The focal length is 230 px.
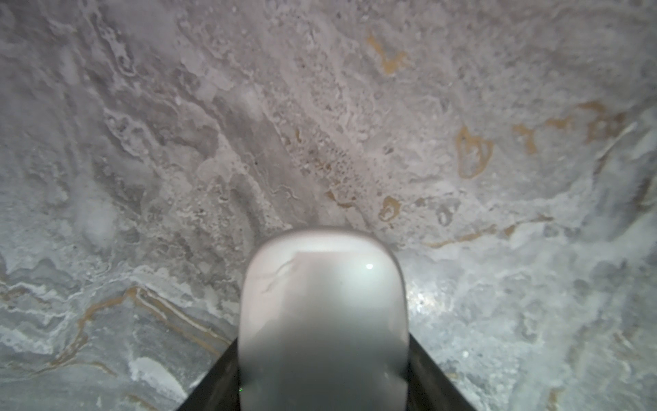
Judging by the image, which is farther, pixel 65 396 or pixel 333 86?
pixel 65 396

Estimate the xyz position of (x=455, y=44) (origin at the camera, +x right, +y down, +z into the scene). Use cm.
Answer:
(4.2, -4.9, 7.4)

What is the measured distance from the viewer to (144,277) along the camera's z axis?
0.091 meters

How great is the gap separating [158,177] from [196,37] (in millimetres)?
46

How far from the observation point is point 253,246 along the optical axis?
8.8 cm

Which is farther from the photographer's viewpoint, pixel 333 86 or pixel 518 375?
pixel 518 375

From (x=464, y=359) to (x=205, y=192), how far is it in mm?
121

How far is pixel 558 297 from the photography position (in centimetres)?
9.0

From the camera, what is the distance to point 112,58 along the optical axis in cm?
7.6

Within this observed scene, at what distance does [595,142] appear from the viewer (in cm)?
7.9

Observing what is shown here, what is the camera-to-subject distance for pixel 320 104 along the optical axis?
7.8 centimetres

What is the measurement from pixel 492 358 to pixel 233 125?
13.4cm

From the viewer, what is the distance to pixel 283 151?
8.2 centimetres

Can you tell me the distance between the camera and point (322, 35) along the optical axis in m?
0.074

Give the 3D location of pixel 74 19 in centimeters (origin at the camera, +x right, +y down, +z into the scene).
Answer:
(-8.0, -5.7, 7.3)

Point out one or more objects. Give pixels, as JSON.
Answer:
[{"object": "white mouse", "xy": [323, 313]}]
